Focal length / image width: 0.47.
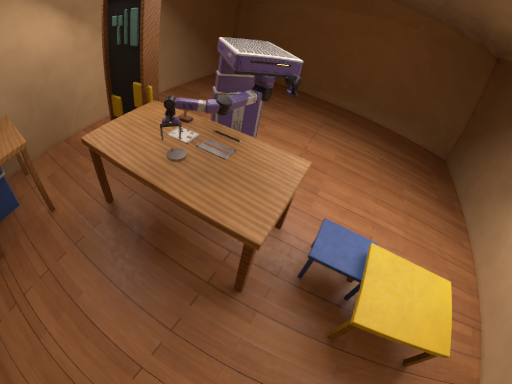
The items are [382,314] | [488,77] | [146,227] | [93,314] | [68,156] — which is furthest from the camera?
[488,77]

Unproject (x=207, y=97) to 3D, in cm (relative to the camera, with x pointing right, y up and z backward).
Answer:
(-92.5, 180.3, -427.5)

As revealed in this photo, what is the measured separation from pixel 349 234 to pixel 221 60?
1.871 m

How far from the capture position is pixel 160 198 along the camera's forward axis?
7.574ft

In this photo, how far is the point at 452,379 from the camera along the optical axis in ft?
3.947

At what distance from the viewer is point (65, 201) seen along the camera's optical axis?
79.23 inches

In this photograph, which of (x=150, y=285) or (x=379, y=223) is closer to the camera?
(x=150, y=285)

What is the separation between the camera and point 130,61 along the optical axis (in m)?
1.986

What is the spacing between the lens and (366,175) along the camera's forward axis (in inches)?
127.94

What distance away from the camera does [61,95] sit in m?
2.373

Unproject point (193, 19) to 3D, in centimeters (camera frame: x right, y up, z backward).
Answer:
(-126.1, 348.2, -386.0)

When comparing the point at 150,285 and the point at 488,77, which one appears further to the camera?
the point at 488,77

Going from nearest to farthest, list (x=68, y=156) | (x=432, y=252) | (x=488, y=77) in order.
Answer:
(x=432, y=252) → (x=68, y=156) → (x=488, y=77)

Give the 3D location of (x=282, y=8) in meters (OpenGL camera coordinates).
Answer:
(0.609, 4.215, -4.368)

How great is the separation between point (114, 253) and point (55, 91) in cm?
247.2

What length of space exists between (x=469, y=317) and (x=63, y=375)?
12.716 feet

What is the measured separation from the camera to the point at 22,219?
1698mm

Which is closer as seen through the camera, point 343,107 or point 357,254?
point 357,254

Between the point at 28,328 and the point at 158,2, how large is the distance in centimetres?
299.2

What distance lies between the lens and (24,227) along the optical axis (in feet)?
5.404

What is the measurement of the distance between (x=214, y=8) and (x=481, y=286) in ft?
22.525

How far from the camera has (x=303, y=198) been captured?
8.733ft

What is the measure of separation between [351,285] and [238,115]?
1.960m
